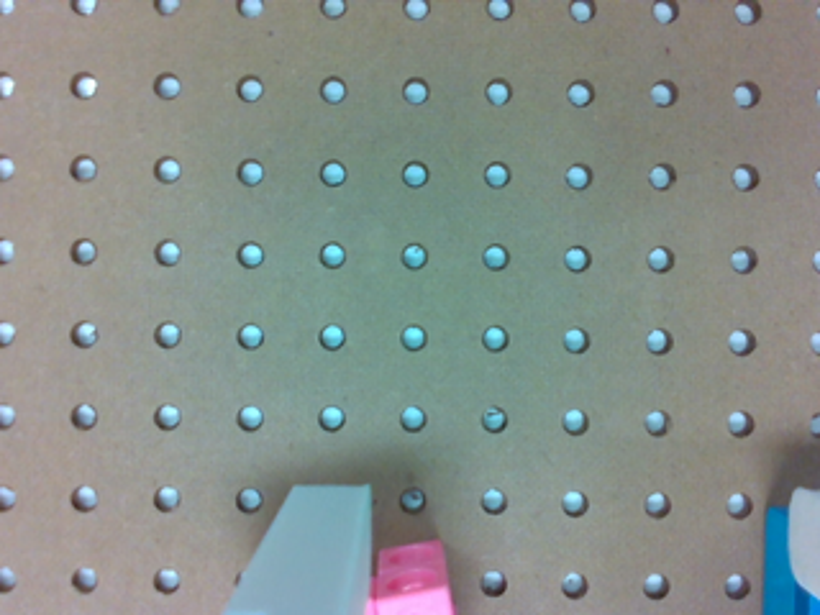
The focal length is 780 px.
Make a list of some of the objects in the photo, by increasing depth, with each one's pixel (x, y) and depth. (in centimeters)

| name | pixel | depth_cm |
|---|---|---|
| pink block | [413, 577] | 21.6 |
| blue block | [782, 595] | 23.7 |

